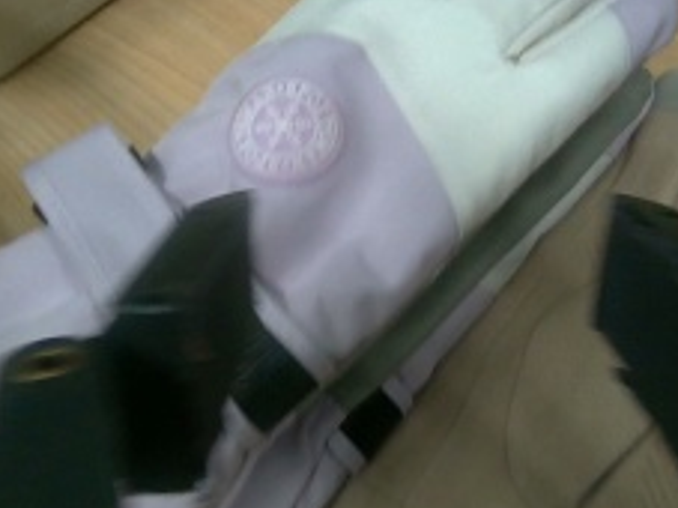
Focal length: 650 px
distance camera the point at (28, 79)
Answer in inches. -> about 11.9 inches
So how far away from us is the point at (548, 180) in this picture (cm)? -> about 20.1 centimeters
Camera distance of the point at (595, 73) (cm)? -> about 16.2 centimeters
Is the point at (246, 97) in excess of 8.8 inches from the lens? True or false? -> false
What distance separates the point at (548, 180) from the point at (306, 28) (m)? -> about 0.088 meters
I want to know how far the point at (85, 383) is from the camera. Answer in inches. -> about 2.5 inches
